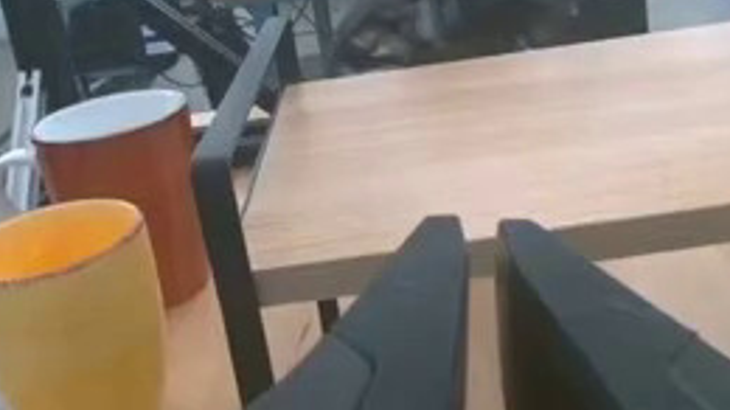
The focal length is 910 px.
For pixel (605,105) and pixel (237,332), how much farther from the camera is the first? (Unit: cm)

8.1 cm

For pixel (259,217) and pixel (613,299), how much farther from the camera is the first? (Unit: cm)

20.2 cm

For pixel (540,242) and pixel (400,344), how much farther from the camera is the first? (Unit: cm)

2.5 cm

